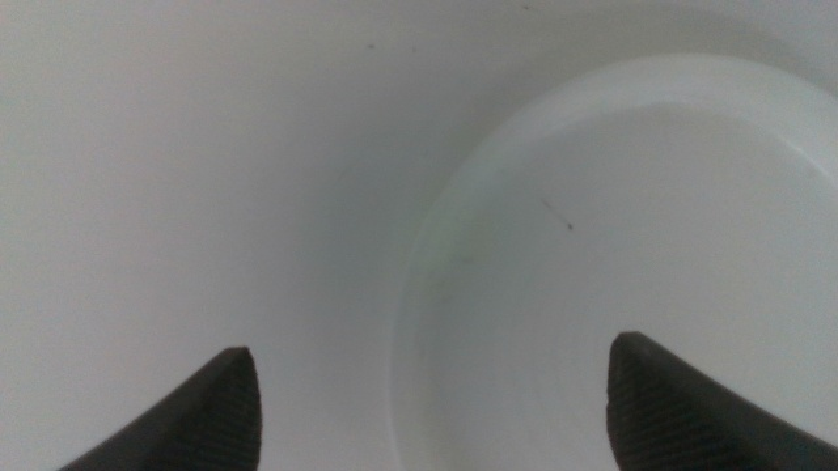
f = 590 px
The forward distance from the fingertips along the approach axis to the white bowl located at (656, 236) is 0.083 m.
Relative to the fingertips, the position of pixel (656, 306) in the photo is higher.
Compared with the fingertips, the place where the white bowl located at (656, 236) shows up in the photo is higher.
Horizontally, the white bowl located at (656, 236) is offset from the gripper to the right.
